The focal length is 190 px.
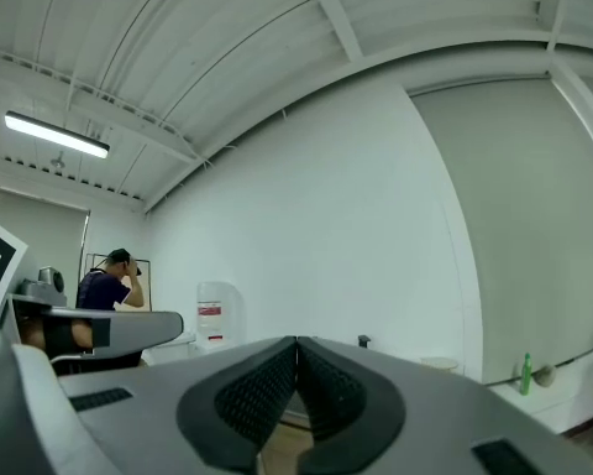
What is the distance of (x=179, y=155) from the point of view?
71.30 inches

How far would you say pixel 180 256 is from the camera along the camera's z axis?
79.28 inches

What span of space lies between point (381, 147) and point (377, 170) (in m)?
0.163

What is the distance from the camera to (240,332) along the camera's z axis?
51.52 inches

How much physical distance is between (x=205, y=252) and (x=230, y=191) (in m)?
0.662

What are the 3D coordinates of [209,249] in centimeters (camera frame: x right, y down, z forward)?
(-85.3, 11.4, 172.4)

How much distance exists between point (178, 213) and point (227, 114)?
1447 millimetres

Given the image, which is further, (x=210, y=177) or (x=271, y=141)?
(x=210, y=177)

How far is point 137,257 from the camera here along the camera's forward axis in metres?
2.632

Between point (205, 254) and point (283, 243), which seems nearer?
point (283, 243)

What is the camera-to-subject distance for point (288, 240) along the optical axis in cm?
126.2

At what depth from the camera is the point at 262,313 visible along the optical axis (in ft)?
4.115

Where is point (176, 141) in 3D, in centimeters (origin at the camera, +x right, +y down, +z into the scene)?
(-133.9, -107.3, 173.5)

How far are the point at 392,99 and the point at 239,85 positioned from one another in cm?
126.8

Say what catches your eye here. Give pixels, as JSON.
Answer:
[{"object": "person", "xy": [109, 282]}]

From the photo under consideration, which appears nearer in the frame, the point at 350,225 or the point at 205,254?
the point at 350,225

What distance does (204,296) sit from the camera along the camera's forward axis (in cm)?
128.2

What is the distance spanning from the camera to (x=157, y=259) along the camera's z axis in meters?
2.429
